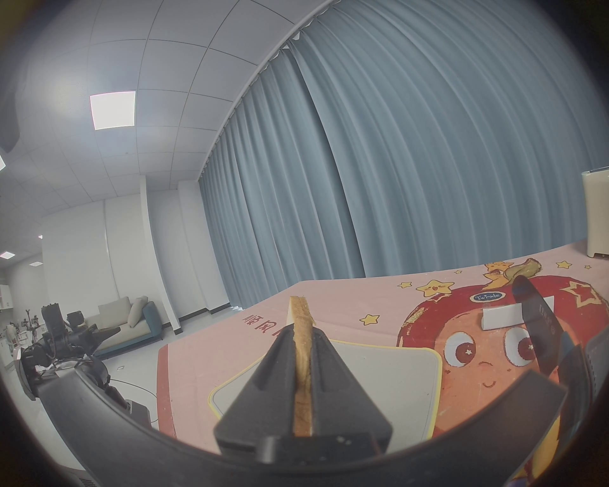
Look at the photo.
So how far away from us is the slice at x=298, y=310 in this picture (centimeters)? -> It's about 10 cm away.
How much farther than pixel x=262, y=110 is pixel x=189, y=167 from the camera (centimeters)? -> Pixel x=189, y=167 is farther by 122 cm.
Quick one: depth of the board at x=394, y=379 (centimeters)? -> Depth: 13 cm.
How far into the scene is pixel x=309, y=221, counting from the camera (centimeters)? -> 124 cm or so.
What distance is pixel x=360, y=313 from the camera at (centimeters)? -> The depth is 31 cm.
